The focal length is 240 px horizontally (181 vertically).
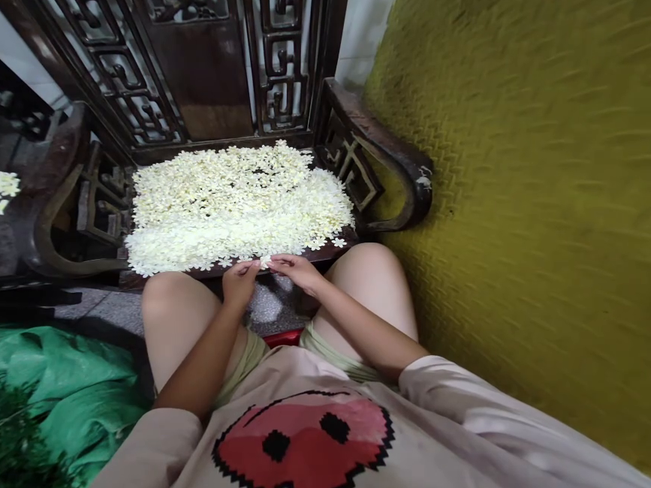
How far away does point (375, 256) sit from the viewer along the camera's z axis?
1.552ft

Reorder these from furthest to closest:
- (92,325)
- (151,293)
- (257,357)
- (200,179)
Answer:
(92,325) > (200,179) > (257,357) > (151,293)

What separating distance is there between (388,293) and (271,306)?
1.677ft

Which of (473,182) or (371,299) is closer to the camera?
(473,182)

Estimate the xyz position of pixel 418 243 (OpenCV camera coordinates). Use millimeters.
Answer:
(169, -1, 498)

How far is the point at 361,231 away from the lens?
2.080ft

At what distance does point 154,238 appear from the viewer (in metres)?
0.448

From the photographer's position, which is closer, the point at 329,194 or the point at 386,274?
the point at 386,274

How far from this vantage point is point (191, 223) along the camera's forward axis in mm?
481

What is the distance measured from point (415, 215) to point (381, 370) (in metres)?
0.308

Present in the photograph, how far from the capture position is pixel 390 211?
0.578 meters

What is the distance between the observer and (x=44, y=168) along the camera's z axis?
0.319m

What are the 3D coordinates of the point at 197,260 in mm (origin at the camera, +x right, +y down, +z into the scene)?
(-291, 50, 493)

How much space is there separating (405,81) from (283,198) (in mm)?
370

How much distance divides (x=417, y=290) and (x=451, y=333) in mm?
111

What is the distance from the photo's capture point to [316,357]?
372mm

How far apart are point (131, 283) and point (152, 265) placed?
0.073 m

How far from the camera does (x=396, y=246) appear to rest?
22.64 inches

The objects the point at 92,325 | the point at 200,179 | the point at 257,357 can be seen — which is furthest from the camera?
the point at 92,325

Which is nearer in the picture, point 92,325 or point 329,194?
point 329,194

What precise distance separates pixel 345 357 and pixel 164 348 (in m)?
0.286

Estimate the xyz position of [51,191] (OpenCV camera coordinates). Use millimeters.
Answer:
(-422, -109, 285)

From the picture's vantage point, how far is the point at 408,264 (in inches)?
21.48
